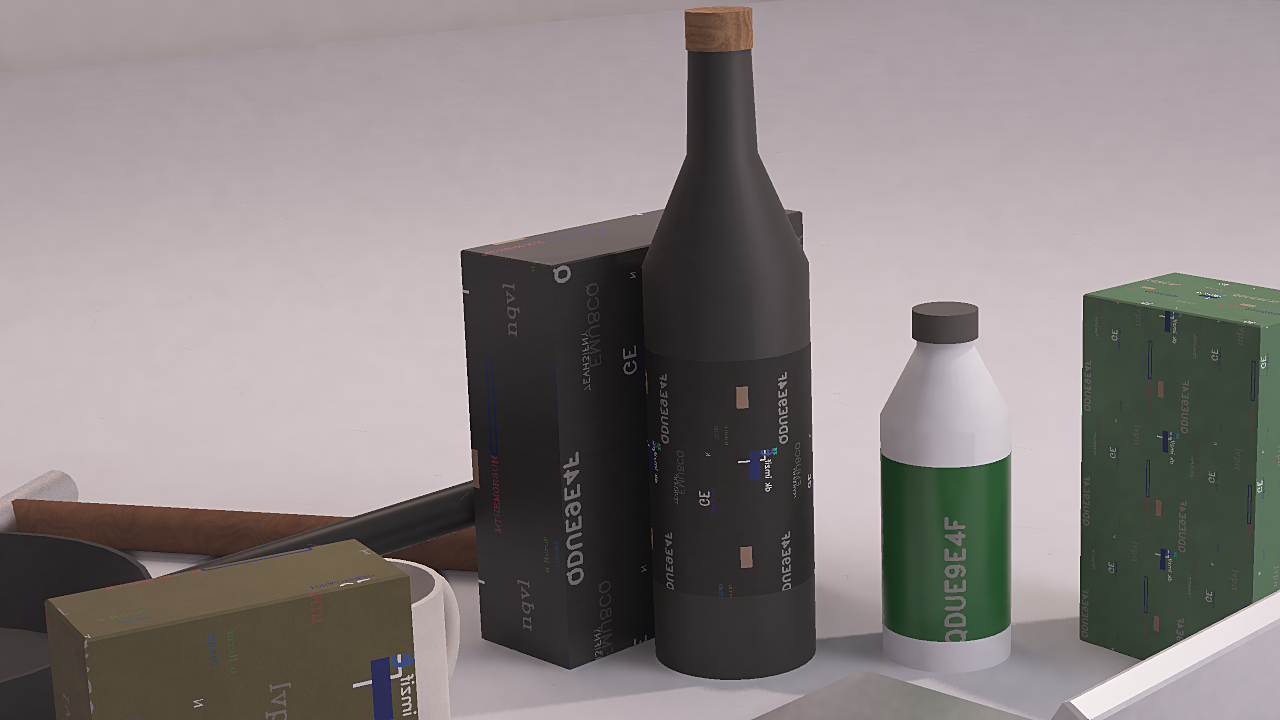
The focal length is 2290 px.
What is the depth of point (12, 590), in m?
1.144
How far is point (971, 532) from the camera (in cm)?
103.2
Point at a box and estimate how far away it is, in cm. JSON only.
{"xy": [1177, 458], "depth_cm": 101.6}
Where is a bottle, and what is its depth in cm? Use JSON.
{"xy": [728, 388], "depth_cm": 101.6}
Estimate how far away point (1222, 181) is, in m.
2.305
